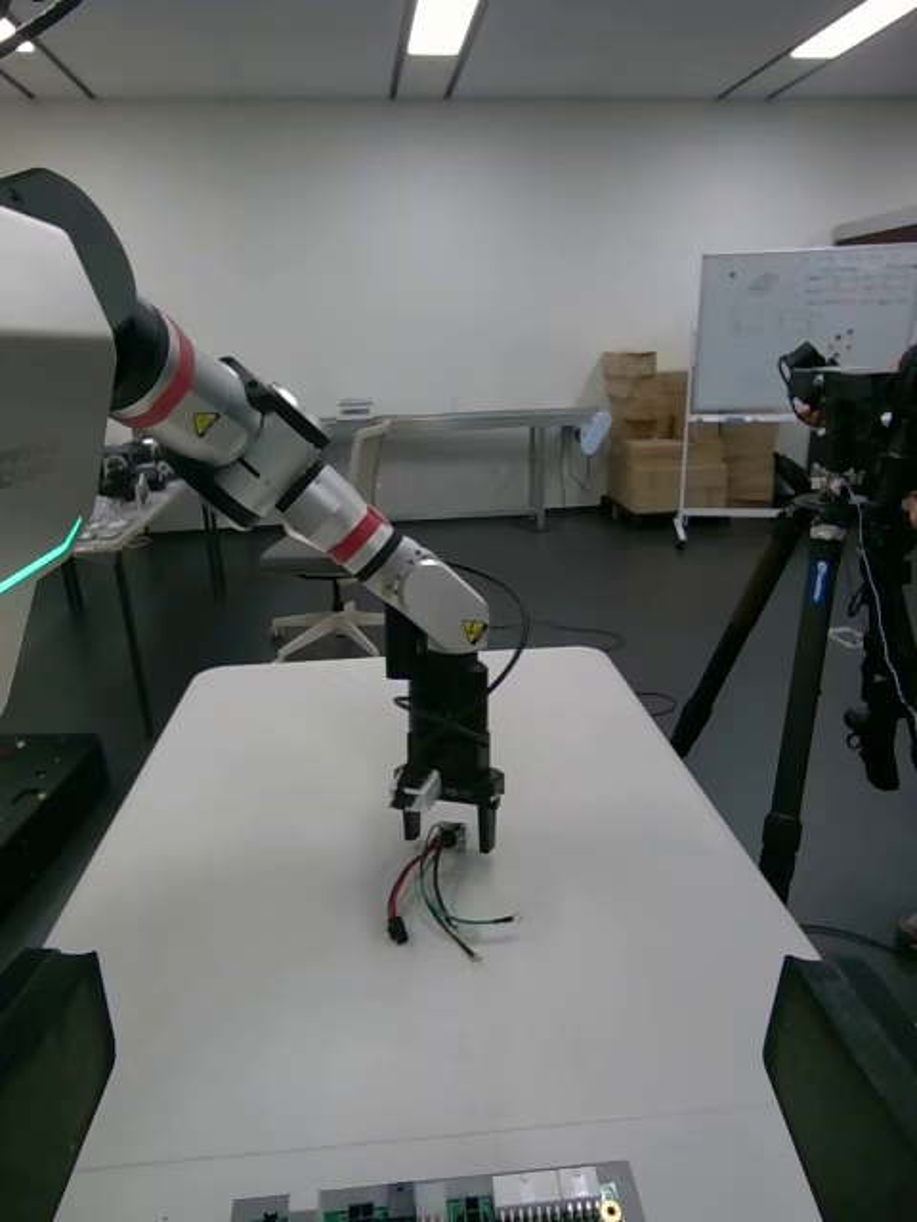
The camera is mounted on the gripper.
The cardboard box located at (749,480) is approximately twelve inches in width.
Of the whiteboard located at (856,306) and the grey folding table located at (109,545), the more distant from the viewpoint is the whiteboard.
